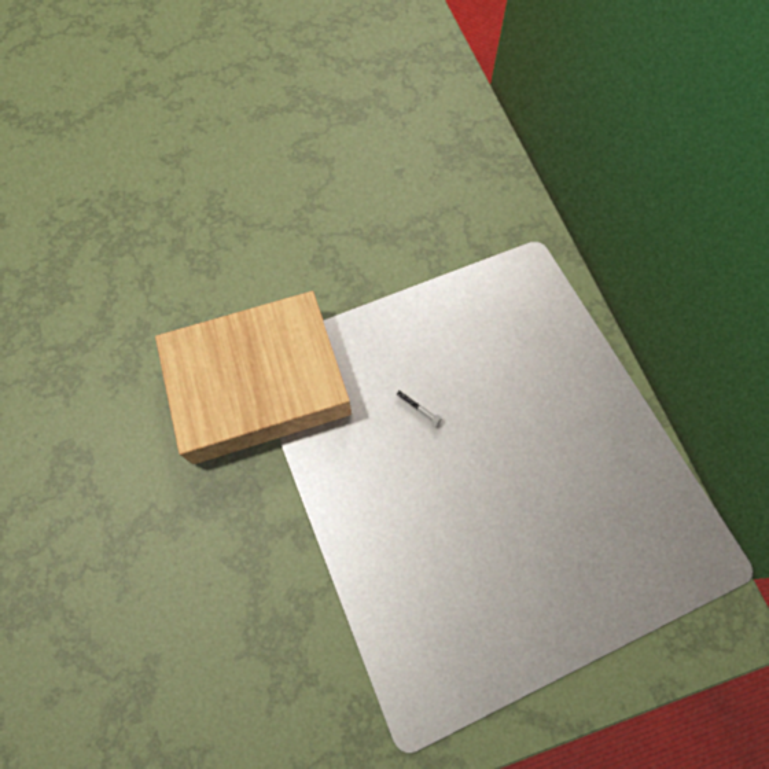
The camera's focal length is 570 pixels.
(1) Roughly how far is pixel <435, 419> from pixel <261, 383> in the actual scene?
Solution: 0.150 meters
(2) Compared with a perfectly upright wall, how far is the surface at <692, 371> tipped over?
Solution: 0°
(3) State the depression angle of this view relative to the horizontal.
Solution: 68°
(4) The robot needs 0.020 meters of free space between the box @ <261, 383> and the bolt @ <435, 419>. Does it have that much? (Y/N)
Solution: Y
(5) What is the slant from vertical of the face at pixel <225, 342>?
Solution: 90°
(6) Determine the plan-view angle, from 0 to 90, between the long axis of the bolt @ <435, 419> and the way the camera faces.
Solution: 51°
